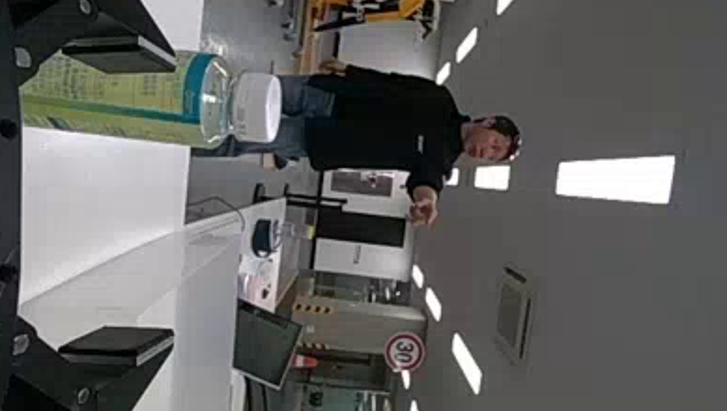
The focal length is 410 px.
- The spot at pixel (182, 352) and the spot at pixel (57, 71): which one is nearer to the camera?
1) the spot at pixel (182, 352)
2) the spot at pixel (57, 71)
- 2) the spot at pixel (57, 71)
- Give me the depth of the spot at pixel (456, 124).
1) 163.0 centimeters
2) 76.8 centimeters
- 1) 163.0 centimeters
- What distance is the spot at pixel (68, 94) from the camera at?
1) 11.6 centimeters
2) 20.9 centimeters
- 2) 20.9 centimeters
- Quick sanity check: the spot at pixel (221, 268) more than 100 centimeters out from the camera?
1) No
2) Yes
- 1) No
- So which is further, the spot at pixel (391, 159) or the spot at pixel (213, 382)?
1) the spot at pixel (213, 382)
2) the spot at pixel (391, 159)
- 2) the spot at pixel (391, 159)
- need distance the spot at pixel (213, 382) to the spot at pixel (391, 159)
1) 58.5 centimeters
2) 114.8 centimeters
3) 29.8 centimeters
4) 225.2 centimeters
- 2) 114.8 centimeters
